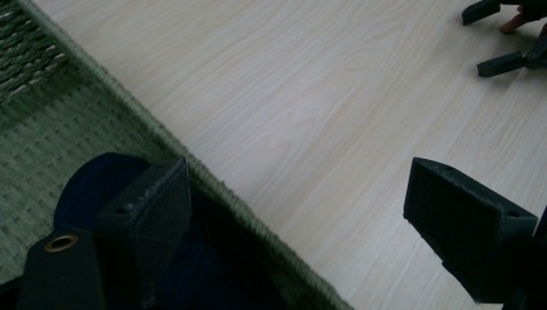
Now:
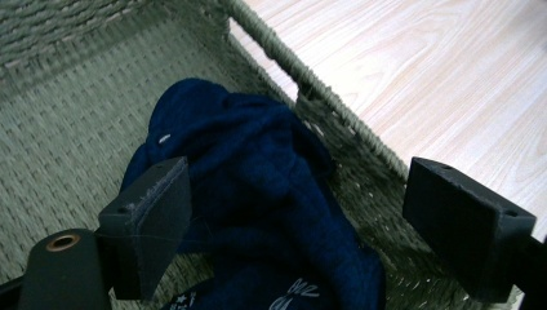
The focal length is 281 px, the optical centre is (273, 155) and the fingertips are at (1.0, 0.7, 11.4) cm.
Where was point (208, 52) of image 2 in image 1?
[128, 117]
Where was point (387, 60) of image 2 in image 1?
[318, 103]
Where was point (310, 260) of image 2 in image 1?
out of view
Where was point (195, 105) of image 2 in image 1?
[112, 184]
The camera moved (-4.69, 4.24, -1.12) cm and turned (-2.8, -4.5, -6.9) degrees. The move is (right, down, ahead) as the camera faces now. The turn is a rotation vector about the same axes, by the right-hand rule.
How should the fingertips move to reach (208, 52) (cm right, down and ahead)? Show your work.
Match in image 1: (128, 117)
Lens distortion: small
With the camera's turn undone = (128, 117) rotated by (2.8, 4.5, 6.9) degrees = (160, 89)
Disparity in x = 160 - 208 = -48 px
Pixels from centre = 160 - 273 = -113 px
Depth = (focal length × move right - pixels from centre × move ahead) / disparity = (281 × (-4.69) - (-113) × (-1.12)) / (-48) = (-1317.89 - 126.56) / (-48) = -1444.45 / (-48) = 30.1 cm
Right of the camera = (x - centre x) × depth / focal length = (208 - 273) × 30.1 / 281 = -7.0 cm
Down from the camera = (y - centre y) × depth / focal length = (52 - 155) × 30.1 / 281 = -11.0 cm
Offset = (right, down, depth) - fingertips = (-7.0, -11.0, 30.1) - (1.0, 0.7, 11.4) = (-8.0, -11.7, 18.7) cm
Between the fingers? no
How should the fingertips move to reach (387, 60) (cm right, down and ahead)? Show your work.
Match in image 1: (318, 103)
Lens distortion: small
With the camera's turn undone = (318, 103) rotated by (2.8, 4.5, 6.9) degrees = (348, 95)
Disparity in x = 348 - 387 = -39 px
Pixels from centre = 348 - 273 = 75 px
Depth = (focal length × move right - pixels from centre × move ahead) / disparity = (281 × (-4.69) - 75 × (-1.12)) / (-39) = (-1317.89 - (-84)) / (-39) = -1233.89 / (-39) = 31.6 cm
Right of the camera = (x - centre x) × depth / focal length = (387 - 273) × 31.6 / 281 = 12.8 cm
Down from the camera = (y - centre y) × depth / focal length = (60 - 155) × 31.6 / 281 = -10.7 cm
Offset = (right, down, depth) - fingertips = (12.8, -10.7, 31.6) - (1.0, 0.7, 11.4) = (11.8, -11.4, 20.2) cm
Between the fingers? no
